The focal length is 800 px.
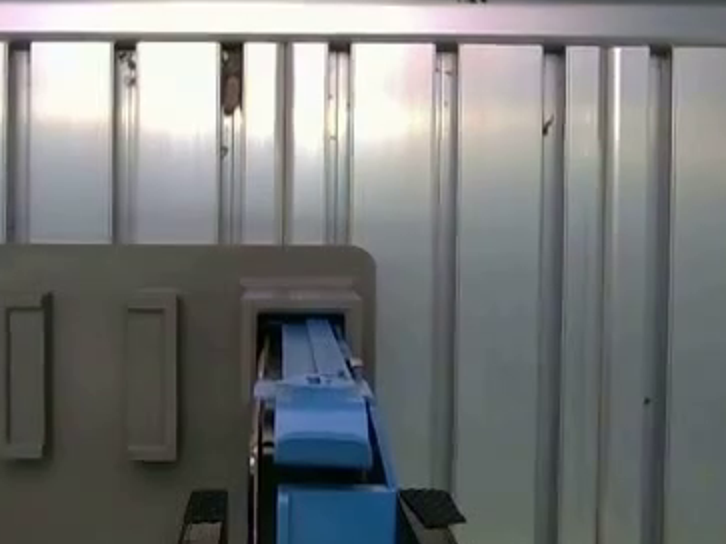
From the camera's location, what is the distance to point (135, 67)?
0.287 metres

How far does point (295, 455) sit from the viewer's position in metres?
0.145

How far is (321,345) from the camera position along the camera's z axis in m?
0.217

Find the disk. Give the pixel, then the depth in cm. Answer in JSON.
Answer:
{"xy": [331, 465], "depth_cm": 14.8}

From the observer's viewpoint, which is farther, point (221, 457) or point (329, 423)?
point (221, 457)

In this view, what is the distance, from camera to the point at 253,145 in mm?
291

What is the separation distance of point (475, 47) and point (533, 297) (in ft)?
0.314

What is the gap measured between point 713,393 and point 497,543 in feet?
0.324

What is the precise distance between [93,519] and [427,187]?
0.173 meters

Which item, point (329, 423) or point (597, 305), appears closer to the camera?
point (329, 423)

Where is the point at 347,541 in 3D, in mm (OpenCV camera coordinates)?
(-3, 47, 143)

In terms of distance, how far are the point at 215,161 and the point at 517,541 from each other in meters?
0.183

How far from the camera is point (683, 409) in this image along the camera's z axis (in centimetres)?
31.7

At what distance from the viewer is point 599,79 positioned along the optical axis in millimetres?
303

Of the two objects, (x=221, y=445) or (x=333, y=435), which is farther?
(x=221, y=445)

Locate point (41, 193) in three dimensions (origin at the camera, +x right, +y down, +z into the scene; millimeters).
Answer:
(-120, -29, 283)

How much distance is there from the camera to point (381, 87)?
29.4 centimetres

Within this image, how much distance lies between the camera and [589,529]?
0.318 metres
